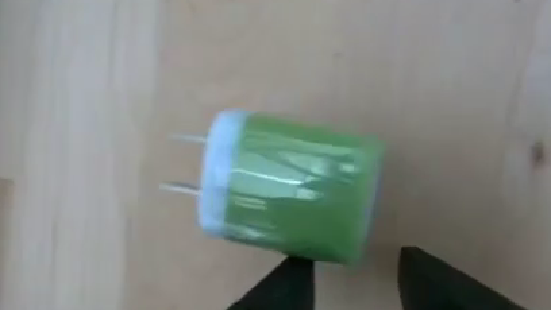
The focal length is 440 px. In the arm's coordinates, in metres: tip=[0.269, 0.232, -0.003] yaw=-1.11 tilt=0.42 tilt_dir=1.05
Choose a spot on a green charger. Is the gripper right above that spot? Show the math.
Green charger: at (285, 193)
Going straight down, the gripper lands at: (354, 261)
Gap right in the image ≈ -0.007 m
Gap up in the image ≈ 0.017 m
Image right, in the arm's axes = (cos(yaw), sin(yaw)) = (cos(-1.11), sin(-1.11)) = (0.445, -0.896)
Image up, in the arm's axes = (-sin(yaw), cos(yaw)) = (0.896, 0.445)
Move = gap right × image right + gap up × image up = -0.007 × (0.445, -0.896) + 0.017 × (0.896, 0.445) = (0.012, 0.014) m
Target = tip + move = (0.269, 0.232) + (0.012, 0.014) = (0.281, 0.246) m
Distance to move = √(0.012² + 0.014²) = 0.018 m
Lined up (within 0.02 m)? 0.018 < 0.02, so yes
